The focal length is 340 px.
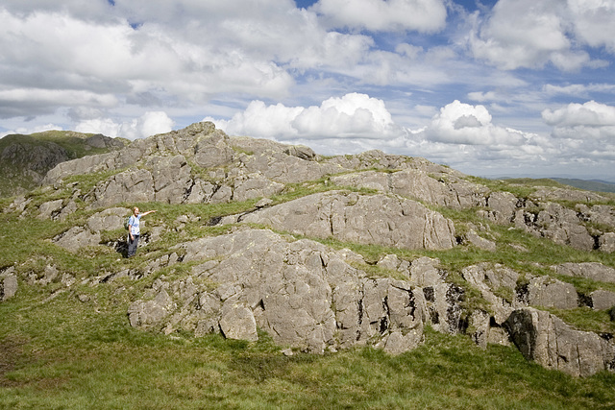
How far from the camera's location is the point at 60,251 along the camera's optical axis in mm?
35906

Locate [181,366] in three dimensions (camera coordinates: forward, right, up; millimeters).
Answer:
(21062, -7881, -10069)

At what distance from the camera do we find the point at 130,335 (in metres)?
24.3

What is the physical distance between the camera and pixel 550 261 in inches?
1380

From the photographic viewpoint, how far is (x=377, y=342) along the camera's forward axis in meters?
24.2

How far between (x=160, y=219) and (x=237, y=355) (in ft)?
76.9

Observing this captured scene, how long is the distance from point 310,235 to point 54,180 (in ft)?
182

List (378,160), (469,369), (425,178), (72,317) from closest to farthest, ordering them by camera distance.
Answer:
(469,369)
(72,317)
(425,178)
(378,160)

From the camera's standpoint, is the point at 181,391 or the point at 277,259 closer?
the point at 181,391

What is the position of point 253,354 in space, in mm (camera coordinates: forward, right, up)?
(23141, -3720, -10272)

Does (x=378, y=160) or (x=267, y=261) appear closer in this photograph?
(x=267, y=261)

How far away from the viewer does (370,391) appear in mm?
19484

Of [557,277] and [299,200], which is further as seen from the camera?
[299,200]

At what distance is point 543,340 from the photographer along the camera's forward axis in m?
22.7

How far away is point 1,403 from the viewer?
15547 mm

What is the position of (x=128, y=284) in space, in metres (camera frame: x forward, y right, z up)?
(28.94, -15.36, -6.83)

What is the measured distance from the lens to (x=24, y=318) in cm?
2653

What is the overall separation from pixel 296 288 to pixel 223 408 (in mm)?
10691

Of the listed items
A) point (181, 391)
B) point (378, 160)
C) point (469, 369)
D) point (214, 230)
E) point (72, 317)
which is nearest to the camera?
point (181, 391)

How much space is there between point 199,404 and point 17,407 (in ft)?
26.2

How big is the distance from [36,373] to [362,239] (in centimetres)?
2864

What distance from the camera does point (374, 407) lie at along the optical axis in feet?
56.7

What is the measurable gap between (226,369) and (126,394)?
5620 mm
